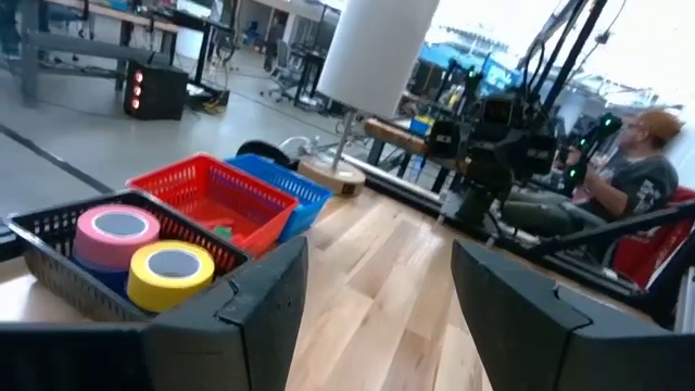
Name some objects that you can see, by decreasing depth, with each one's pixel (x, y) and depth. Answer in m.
- office chair: [285, 76], 5.212 m
- office chair: [251, 35], 4.868 m
- office chair: [223, 48], 4.842 m
- white table lamp: [371, 58], 0.588 m
- blue plastic basket: [312, 197], 0.532 m
- red plastic basket: [210, 191], 0.464 m
- black plastic basket: [46, 236], 0.293 m
- blue tape roll: [115, 279], 0.285 m
- pink tape roll: [109, 236], 0.282 m
- yellow tape roll: [163, 275], 0.272 m

